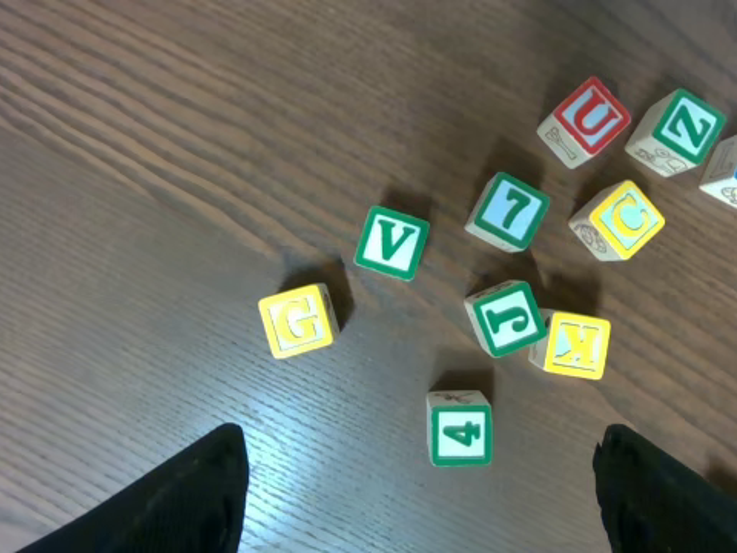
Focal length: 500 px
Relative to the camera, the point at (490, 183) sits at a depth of 25 cm.
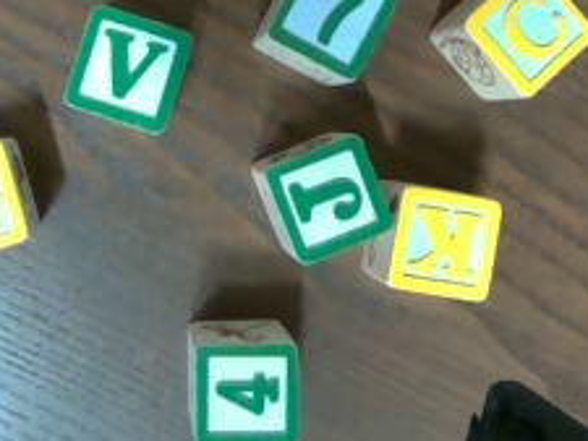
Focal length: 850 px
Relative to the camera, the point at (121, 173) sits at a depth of 27 cm.
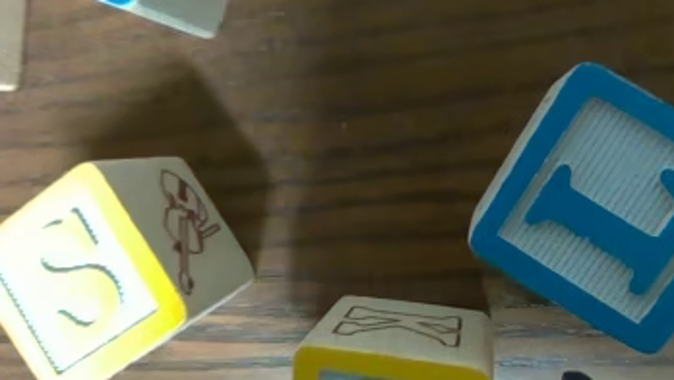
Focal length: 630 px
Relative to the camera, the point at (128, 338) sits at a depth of 10 cm.
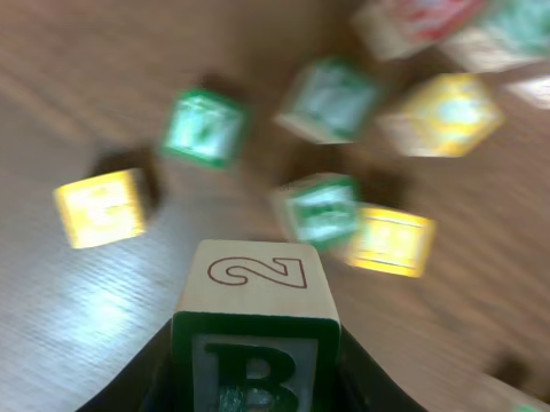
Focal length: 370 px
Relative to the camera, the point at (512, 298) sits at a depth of 24 cm.
